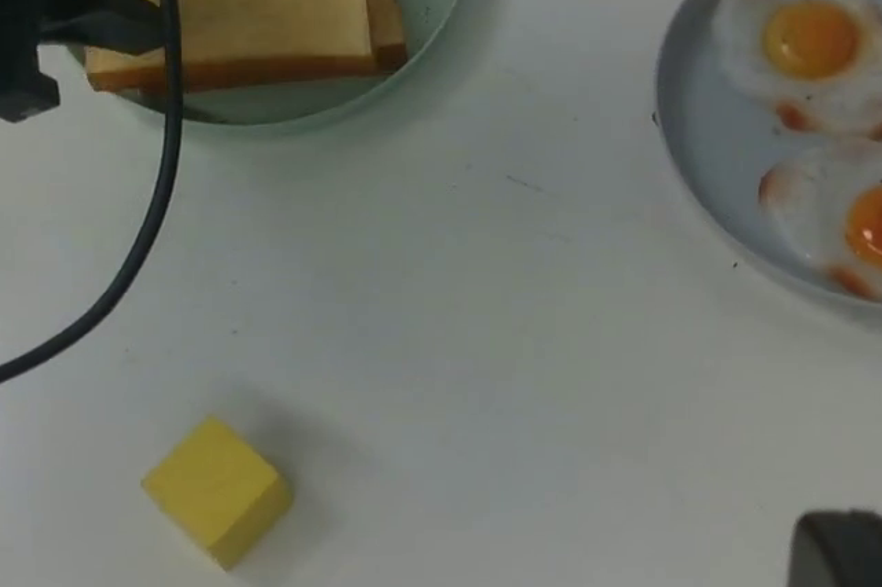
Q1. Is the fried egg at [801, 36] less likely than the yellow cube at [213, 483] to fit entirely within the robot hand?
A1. yes

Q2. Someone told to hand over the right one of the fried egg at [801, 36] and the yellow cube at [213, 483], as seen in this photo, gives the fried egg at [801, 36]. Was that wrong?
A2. no

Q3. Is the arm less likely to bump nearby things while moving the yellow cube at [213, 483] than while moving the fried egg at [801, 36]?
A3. yes

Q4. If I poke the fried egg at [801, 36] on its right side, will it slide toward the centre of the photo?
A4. yes

